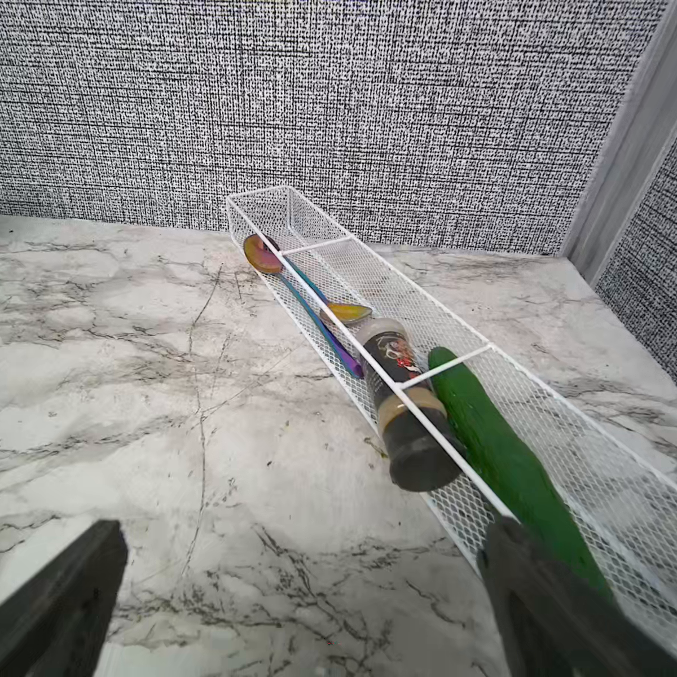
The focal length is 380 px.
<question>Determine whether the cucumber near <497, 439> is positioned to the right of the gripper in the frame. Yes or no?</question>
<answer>yes</answer>
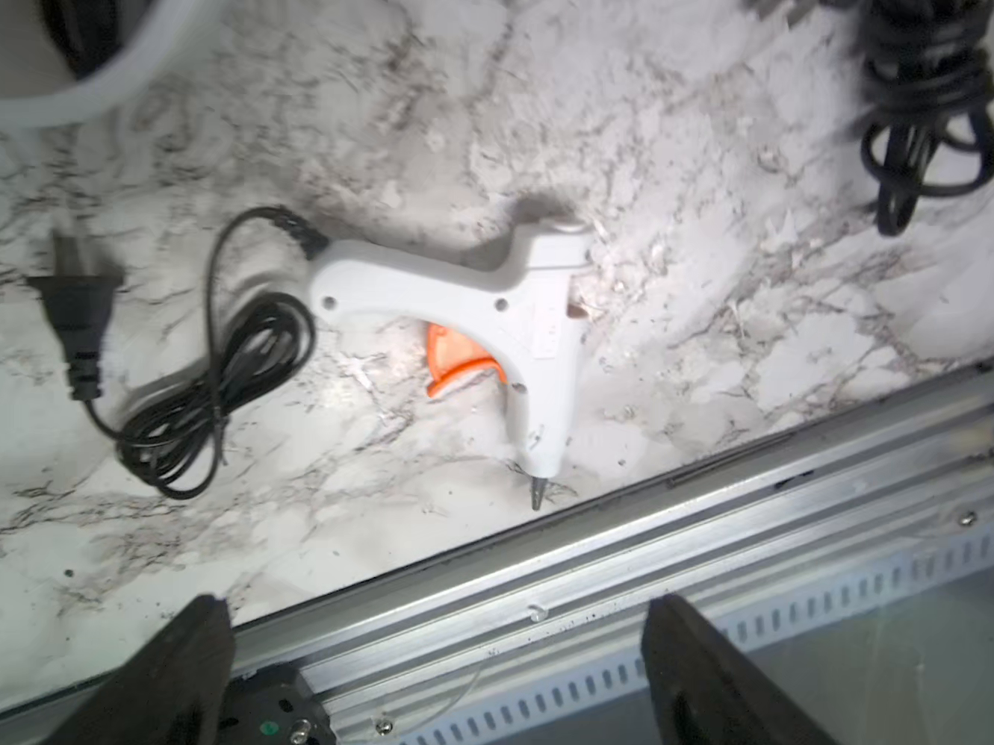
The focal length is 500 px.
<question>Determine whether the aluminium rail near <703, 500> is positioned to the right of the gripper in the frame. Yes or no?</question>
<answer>yes</answer>
